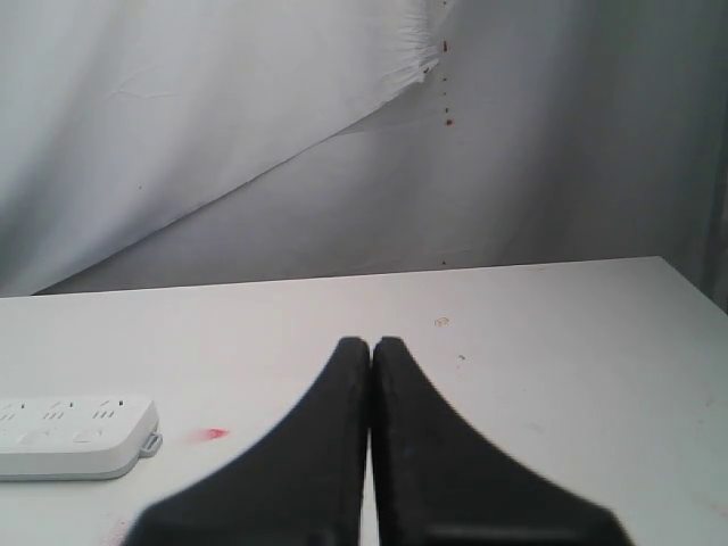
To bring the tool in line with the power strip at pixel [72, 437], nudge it left.
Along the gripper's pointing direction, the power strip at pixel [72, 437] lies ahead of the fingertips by 9.5 in.
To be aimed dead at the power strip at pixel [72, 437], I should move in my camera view down.
